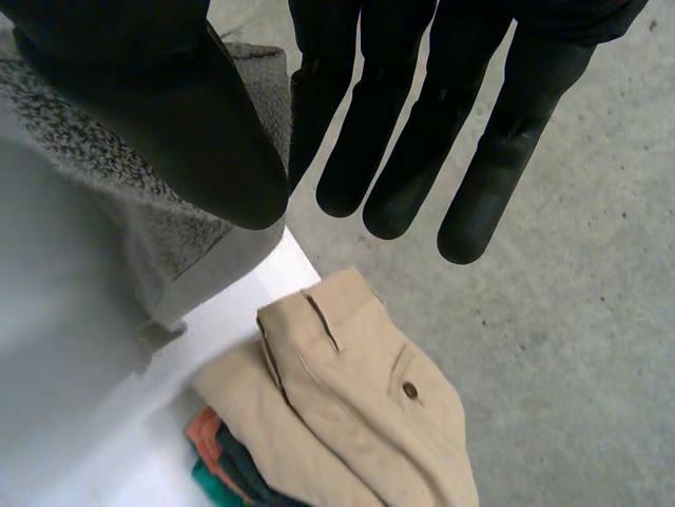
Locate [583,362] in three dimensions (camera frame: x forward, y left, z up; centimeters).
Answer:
(67.1, -40.7, -18.3)

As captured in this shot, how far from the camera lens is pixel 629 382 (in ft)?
2.163

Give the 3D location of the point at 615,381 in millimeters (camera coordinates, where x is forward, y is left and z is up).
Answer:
(665, -455, -213)

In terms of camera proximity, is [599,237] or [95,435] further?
[599,237]

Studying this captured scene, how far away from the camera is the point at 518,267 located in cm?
66.0

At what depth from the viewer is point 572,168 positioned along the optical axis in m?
0.599

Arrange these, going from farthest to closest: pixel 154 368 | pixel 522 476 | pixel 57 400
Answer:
pixel 522 476
pixel 154 368
pixel 57 400

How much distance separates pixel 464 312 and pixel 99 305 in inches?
21.66

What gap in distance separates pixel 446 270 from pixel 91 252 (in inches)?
20.39

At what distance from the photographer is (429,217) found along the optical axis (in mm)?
678

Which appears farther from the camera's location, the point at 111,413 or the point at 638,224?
the point at 638,224

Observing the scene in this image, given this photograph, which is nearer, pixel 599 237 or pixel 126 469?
pixel 126 469

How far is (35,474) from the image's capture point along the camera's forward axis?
0.884 ft

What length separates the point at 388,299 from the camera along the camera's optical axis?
73.7 cm

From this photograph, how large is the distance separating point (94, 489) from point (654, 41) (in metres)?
0.770

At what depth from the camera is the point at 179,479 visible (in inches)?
13.65

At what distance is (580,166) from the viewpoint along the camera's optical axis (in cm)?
59.5

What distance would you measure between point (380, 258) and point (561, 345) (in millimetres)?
328

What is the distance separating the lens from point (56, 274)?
1.136 ft

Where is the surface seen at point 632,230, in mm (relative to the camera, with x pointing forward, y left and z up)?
(599, -434, 28)

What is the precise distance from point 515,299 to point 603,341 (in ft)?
0.490

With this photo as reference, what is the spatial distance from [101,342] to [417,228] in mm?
489

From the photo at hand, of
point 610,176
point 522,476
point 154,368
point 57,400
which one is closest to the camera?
point 57,400
